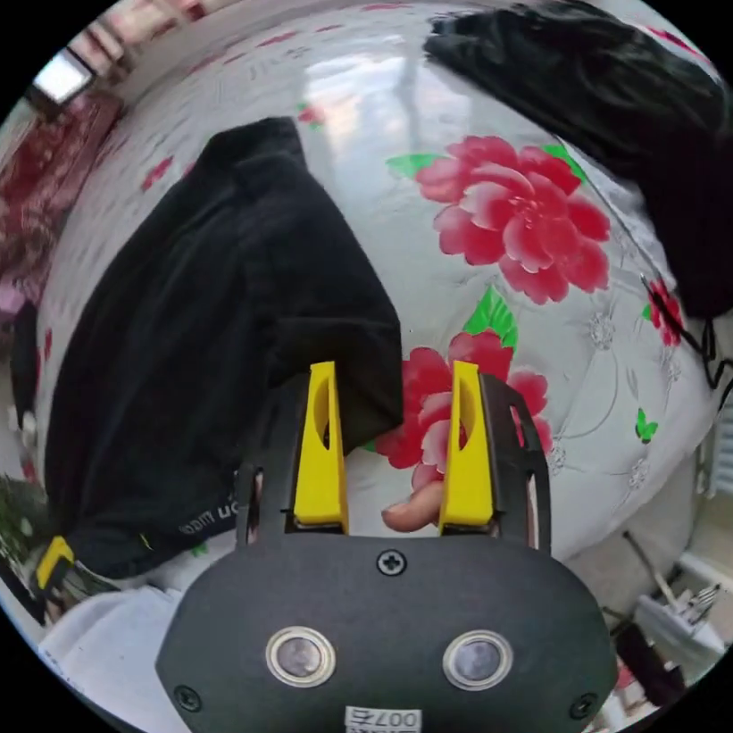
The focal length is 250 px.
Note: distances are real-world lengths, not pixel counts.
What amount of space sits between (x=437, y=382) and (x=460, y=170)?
0.18 metres

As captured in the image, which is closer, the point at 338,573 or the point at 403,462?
the point at 338,573

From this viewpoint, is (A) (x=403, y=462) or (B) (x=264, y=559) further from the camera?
(A) (x=403, y=462)

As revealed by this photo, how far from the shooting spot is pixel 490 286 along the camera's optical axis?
6.08 inches

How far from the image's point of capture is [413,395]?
6.18 inches

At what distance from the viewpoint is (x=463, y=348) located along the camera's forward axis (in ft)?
0.50

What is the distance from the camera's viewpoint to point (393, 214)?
17.1 cm

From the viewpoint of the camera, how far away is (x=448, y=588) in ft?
0.12

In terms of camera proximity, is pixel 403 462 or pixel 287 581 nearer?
pixel 287 581

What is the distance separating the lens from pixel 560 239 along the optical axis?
0.15m

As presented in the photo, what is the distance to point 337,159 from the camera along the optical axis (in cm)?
18.7

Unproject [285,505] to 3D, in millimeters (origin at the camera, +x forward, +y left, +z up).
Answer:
(63, 23, -39)

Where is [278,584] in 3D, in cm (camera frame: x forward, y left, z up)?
(4.0, 2.0, -4.6)

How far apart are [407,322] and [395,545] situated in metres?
0.14

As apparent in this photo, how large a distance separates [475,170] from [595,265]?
5.11 inches

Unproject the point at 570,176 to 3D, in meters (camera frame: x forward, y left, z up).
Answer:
(0.148, -0.191, 0.185)

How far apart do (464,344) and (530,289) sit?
0.07m

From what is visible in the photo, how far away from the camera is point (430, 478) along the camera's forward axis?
5.91 inches

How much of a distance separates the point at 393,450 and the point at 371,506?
0.141ft

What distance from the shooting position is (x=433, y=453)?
0.15 m

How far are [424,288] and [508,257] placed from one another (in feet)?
0.23
